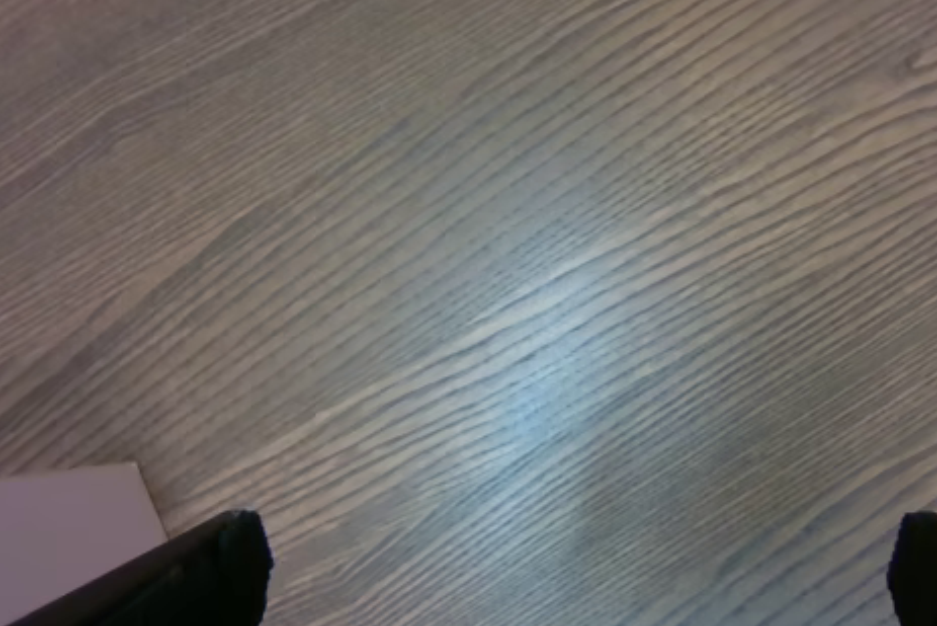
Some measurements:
Prompt: What's the z-distance of the container at pixel [39, 525] from the camera in meters? Roughly is fine. Just the number.
Response: 0.28

Prompt: The gripper must shift which way to line up with the container at pixel [39, 525], left or right?
Response: left

